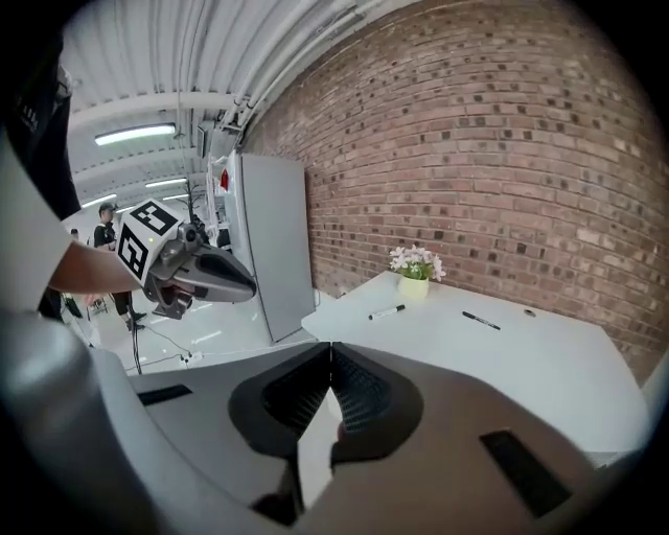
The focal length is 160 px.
Taking depth into account, the marker at (387, 311) and pixel (405, 288) are 16.9 cm apart.
Taking depth into account, the tall grey cabinet at (273, 241) and the potted flower at (415, 275) are 98.9 cm apart.
Taking depth into account, pixel (257, 327) and pixel (280, 295) are 47.6 cm apart.
Taking depth into account, pixel (392, 230) and pixel (232, 231) are 120.2 cm apart.
Taking depth into account, pixel (248, 254) and pixel (401, 139) are 118.6 cm apart.
